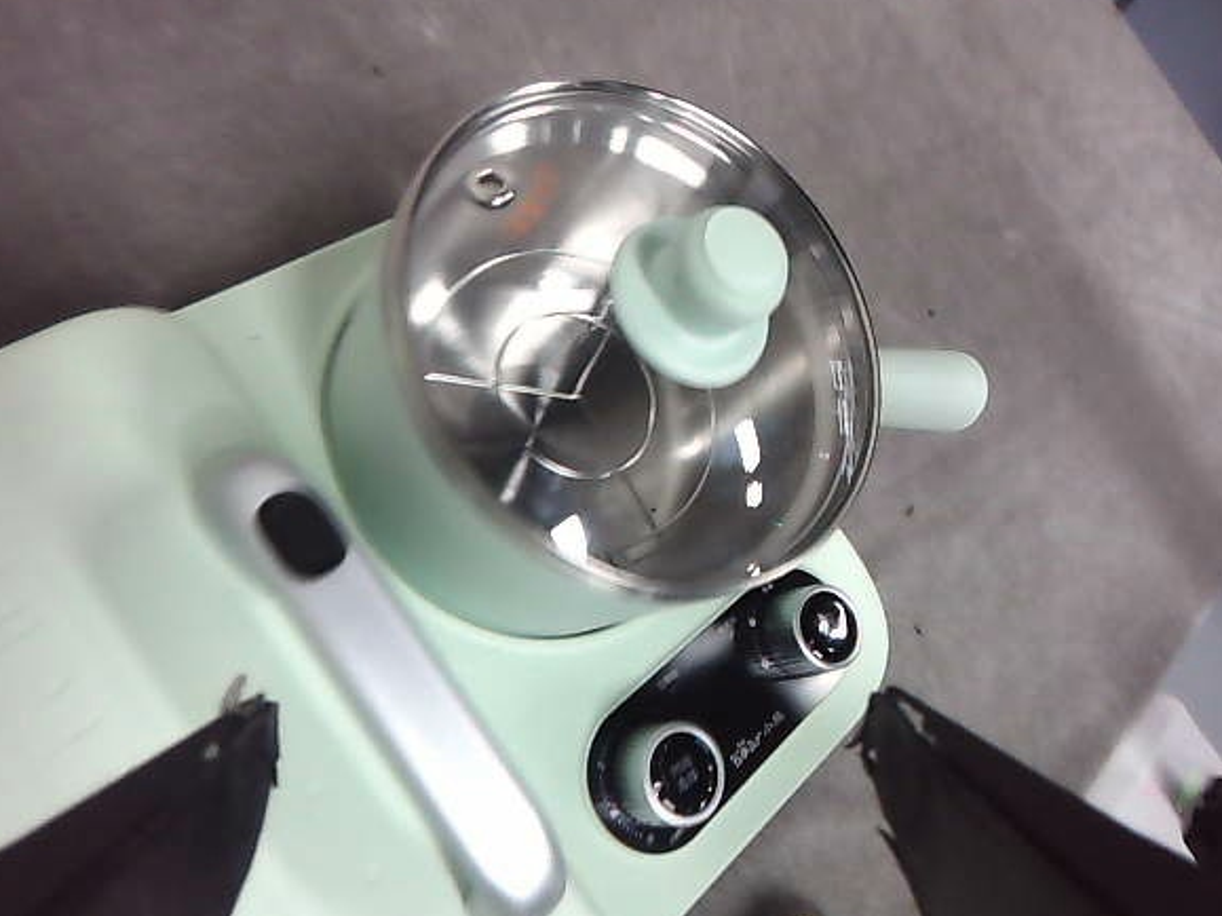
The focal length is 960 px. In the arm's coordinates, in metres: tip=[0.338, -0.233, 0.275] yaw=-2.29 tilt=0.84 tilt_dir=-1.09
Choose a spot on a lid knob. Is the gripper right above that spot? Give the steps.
Lid knob: at (697, 281)
Where the gripper would land: (359, 821)
Offset right in the image ≈ 0.056 m
Offset up in the image ≈ 0.122 m
Image right, in the arm's axes = (cos(yaw), sin(yaw)) = (cos(-2.29), sin(-2.29)) = (-0.659, -0.752)
Image up, in the arm's axes = (-sin(yaw), cos(yaw)) = (0.752, -0.659)
Move = offset right × image right + offset up × image up = 0.056 × (-0.659, -0.752) + 0.122 × (0.752, -0.659) = (0.055, -0.123) m
Goal = tip + move = (0.338, -0.233) + (0.055, -0.123) = (0.393, -0.356) m
Length of the move = √(0.055² + (-0.123)²) = 0.135 m
Lined up (within 0.02 m)? 0.135 ≥ 0.02, so no
